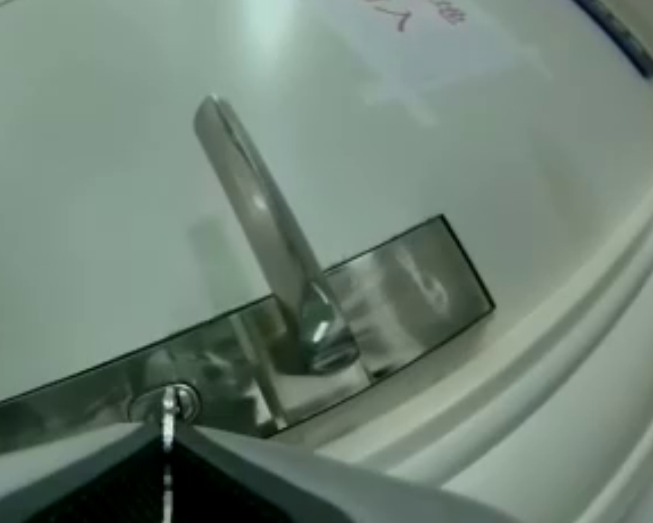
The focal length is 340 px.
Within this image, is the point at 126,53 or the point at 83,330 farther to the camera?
the point at 126,53

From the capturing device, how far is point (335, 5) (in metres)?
0.297

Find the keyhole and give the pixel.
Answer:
(171, 403)

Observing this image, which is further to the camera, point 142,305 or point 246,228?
point 142,305

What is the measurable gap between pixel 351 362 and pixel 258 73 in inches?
8.60

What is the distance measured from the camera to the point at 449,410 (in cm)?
17.6

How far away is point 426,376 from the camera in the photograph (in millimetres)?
199

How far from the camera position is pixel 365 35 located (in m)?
0.289

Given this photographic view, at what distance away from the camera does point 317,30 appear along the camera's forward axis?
27.7cm

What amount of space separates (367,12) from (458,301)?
0.270 metres

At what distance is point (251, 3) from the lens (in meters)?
0.273

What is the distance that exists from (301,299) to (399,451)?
0.300 feet

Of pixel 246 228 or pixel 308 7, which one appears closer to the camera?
pixel 246 228

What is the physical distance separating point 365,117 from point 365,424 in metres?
0.201

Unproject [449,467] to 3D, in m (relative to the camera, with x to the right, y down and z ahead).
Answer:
(0.063, 0.093, 0.158)

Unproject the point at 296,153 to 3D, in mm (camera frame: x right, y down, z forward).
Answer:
(-17, -71, 227)

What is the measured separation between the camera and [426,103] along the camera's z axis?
275mm

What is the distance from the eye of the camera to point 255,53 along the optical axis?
0.820ft
